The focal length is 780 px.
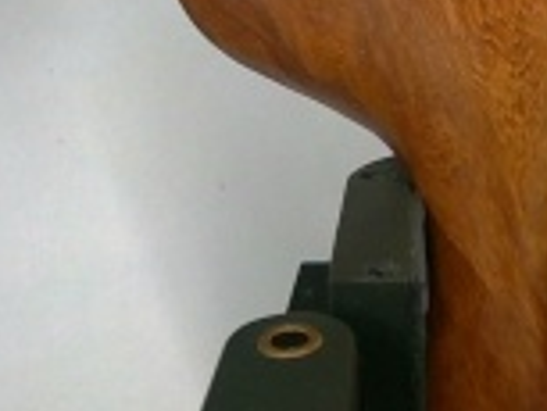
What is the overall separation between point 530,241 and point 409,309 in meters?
0.021

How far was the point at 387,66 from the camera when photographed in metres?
0.092

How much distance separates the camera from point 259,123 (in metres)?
0.237

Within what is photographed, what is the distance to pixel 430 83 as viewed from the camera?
0.298 ft

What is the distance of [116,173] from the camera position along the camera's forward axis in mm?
236

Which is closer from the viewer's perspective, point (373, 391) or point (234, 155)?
point (373, 391)

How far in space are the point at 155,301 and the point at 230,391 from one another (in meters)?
0.143

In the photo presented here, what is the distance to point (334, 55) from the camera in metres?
0.094

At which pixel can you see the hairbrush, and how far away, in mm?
[505,8], 88 mm

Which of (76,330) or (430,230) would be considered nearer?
(430,230)

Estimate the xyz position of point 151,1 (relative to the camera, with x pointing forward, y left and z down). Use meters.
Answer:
(0.277, 0.039, -0.068)

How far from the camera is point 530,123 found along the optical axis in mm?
88

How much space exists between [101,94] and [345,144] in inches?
3.11

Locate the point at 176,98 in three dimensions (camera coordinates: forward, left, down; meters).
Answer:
(0.249, 0.028, -0.032)

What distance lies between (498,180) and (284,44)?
0.031 meters

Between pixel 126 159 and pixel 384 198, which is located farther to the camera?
pixel 126 159

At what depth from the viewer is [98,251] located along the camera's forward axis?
221 millimetres

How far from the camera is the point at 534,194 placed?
8.7 centimetres
